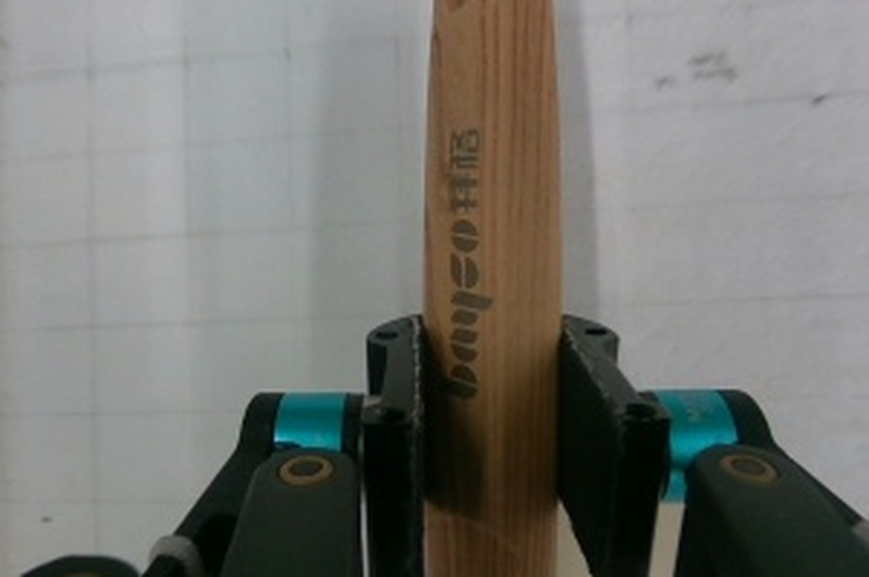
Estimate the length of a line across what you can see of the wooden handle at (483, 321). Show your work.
Real size ≈ 2.0 cm
Opposite edges: (425, 321), (558, 321)
Apparent size = 558 − 425 = 133 px
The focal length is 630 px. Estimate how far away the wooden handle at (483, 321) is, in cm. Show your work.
Distance from the camera = focal length × real size ÷ apparent size = 630 × 2.0 ÷ 133 = 9.5 cm
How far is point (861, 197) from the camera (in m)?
0.120
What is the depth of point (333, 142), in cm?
13.5
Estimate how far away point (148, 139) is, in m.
0.140
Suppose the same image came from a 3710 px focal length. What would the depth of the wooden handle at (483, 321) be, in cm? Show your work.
Distance from the camera = focal length × real size ÷ apparent size = 3710 × 2.0 ÷ 133 = 55.8 cm
